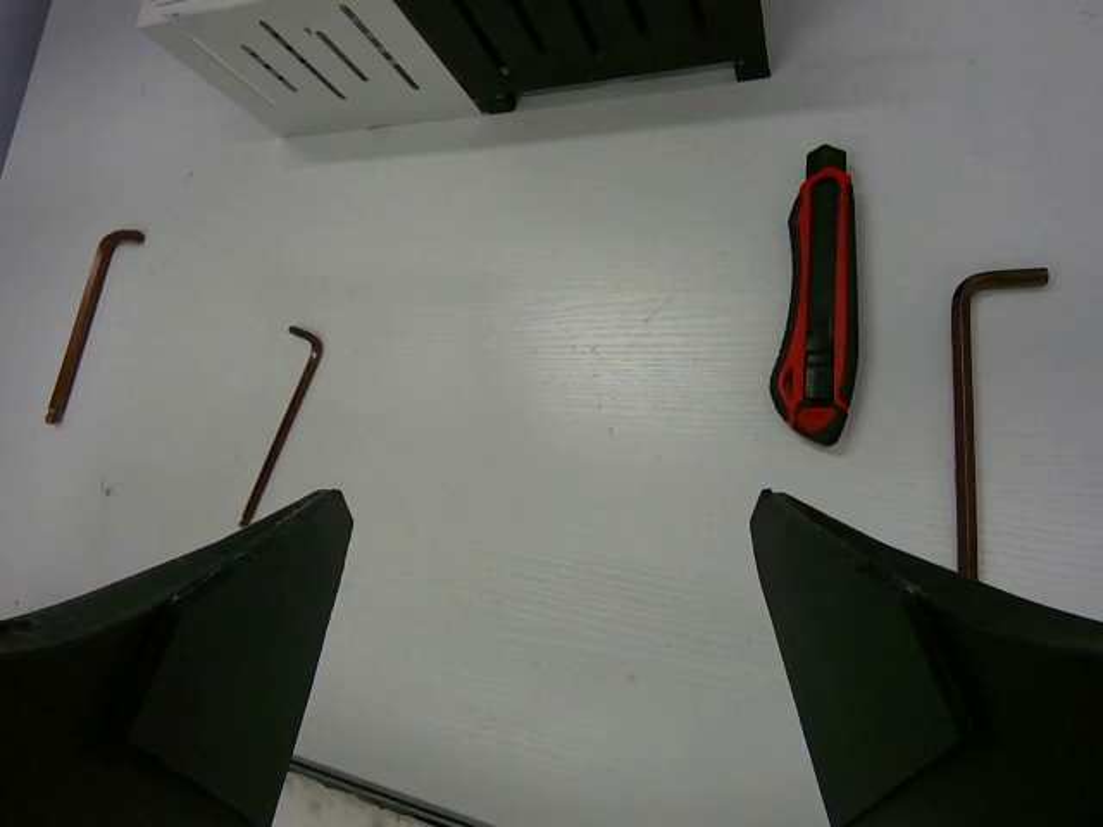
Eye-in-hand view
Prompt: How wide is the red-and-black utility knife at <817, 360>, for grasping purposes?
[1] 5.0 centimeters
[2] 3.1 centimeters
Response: [2]

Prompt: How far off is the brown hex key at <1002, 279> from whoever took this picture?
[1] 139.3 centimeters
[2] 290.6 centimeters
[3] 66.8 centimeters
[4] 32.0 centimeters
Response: [4]

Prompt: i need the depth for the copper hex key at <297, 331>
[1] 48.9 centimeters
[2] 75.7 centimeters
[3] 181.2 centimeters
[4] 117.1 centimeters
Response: [1]

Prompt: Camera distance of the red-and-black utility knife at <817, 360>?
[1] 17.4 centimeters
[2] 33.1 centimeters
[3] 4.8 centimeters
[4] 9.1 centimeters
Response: [2]

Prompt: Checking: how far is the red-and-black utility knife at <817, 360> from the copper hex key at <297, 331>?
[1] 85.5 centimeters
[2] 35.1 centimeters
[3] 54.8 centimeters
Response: [2]

